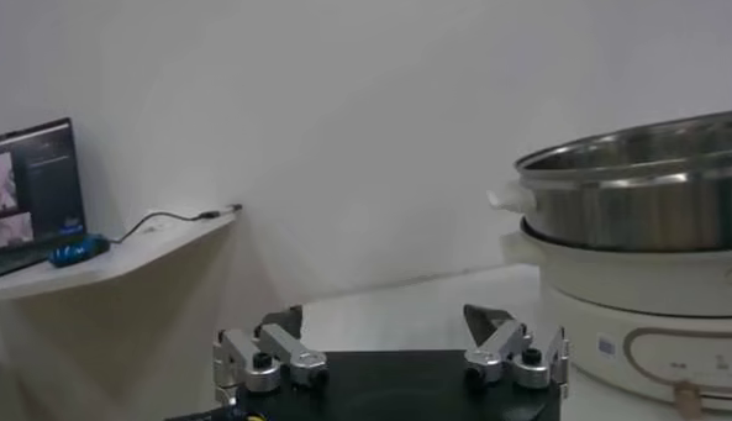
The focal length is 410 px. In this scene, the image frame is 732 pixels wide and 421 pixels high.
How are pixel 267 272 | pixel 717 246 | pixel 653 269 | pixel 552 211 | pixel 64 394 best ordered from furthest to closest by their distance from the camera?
pixel 64 394
pixel 267 272
pixel 552 211
pixel 653 269
pixel 717 246

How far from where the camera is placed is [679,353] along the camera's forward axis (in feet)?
1.063

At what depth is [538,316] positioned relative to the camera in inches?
21.90

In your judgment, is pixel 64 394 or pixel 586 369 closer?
pixel 586 369

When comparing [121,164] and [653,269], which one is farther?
[121,164]

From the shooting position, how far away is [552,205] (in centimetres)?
38.5

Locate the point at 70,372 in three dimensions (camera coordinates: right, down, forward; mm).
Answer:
(-701, 383, 941)

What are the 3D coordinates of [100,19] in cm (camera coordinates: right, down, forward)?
(-51.3, -36.9, 77.9)

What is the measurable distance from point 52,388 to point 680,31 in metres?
1.483

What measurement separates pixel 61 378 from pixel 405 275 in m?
0.867

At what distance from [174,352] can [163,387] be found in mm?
98

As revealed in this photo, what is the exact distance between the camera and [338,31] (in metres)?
0.724

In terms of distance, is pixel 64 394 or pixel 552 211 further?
pixel 64 394

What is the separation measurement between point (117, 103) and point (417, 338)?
28.87 inches

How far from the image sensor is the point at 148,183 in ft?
2.718

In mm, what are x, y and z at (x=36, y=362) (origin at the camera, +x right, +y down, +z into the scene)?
(-790, 364, 950)

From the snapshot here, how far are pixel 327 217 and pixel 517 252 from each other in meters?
0.418

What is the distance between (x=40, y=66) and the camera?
0.814m

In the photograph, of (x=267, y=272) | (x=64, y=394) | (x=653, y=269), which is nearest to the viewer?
(x=653, y=269)

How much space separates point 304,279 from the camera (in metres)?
0.820

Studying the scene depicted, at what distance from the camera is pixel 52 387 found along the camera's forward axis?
957mm

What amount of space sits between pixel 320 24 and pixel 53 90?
57.2 centimetres

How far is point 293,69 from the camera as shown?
74.7 cm
